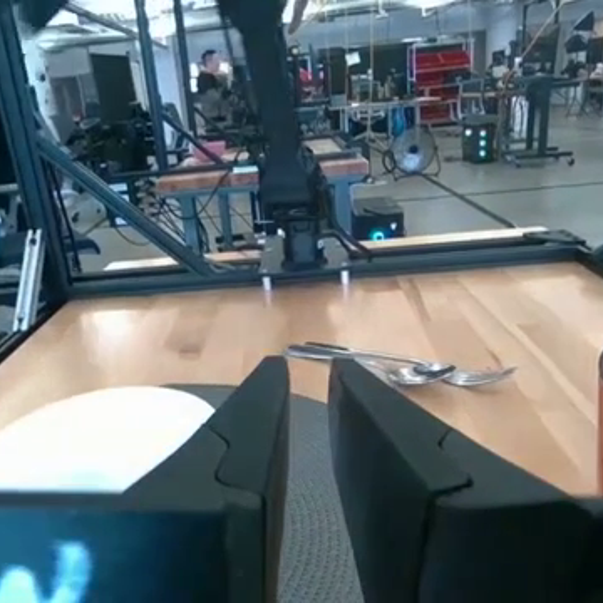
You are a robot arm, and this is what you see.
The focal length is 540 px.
The utensil seen at [404, 364] - right of the hand or not? True or false? Answer: true
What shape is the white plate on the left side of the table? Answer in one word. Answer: Round
The utensil seen at [404, 364] — how far ahead of the fingertips along the approach axis? Roughly is fine. Answer: 37 centimeters
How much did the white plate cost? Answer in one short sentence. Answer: The photo doesn't show what the plate cost.
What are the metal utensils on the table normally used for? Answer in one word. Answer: Eating
